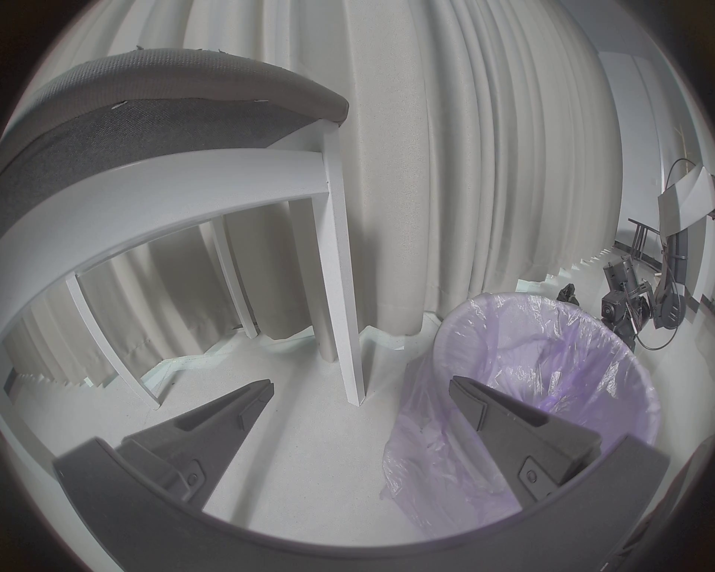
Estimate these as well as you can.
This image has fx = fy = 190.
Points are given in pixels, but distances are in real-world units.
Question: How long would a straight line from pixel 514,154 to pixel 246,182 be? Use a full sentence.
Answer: The direct distance between pixel 514,154 and pixel 246,182 works out to 664 millimeters.

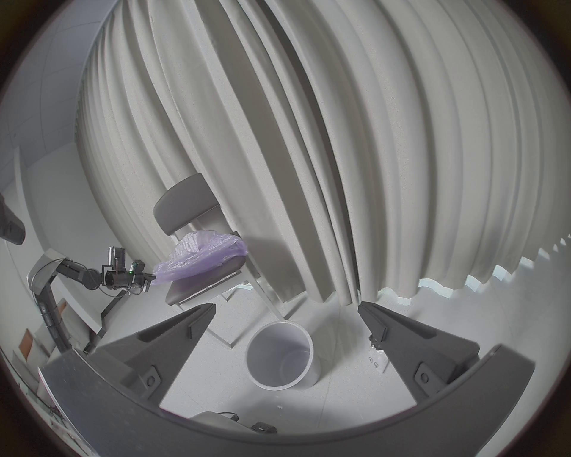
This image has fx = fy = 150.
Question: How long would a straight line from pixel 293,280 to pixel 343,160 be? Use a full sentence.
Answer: The direct distance between pixel 293,280 and pixel 343,160 works out to 620 millimeters.

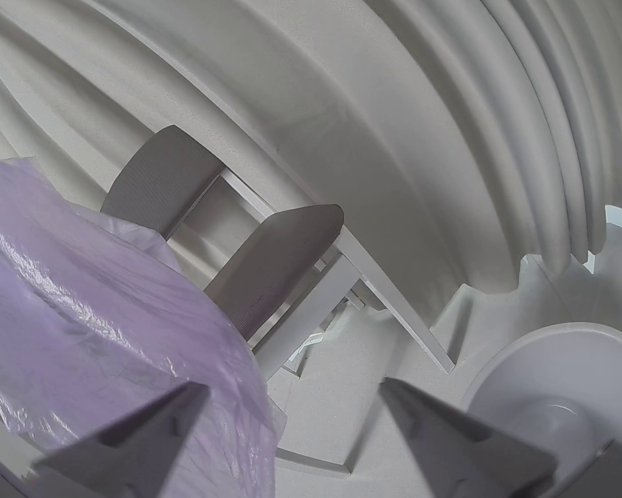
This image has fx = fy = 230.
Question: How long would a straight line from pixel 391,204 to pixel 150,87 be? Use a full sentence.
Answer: The direct distance between pixel 391,204 and pixel 150,87 works out to 537 millimeters.

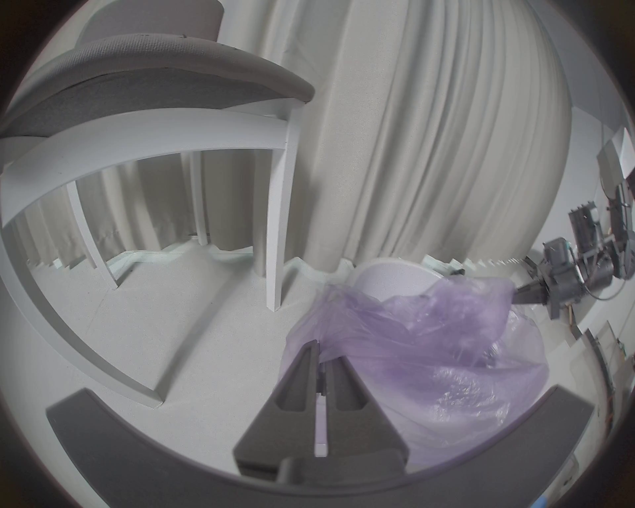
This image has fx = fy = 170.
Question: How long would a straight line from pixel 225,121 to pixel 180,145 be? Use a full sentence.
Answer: The direct distance between pixel 225,121 and pixel 180,145 works out to 50 millimeters.

